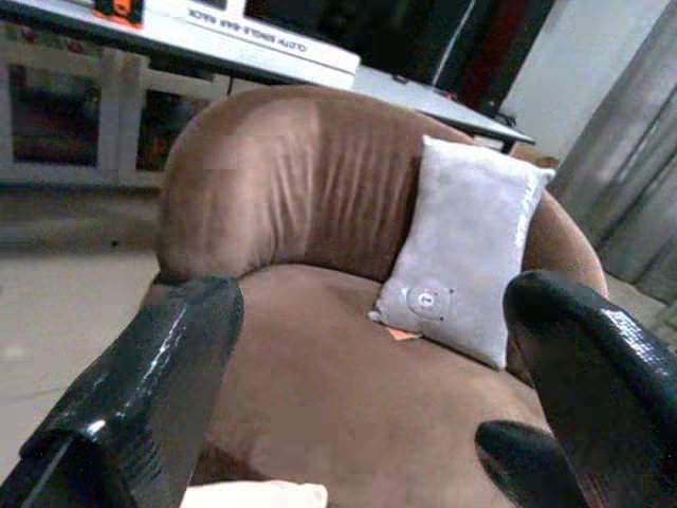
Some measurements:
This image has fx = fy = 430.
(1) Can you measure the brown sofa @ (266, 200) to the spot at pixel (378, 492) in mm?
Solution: 532 mm
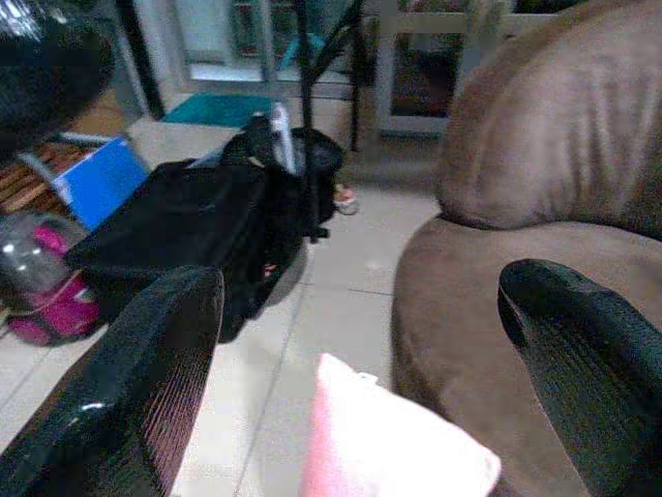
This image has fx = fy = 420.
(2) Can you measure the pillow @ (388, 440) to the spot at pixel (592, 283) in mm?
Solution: 489 mm
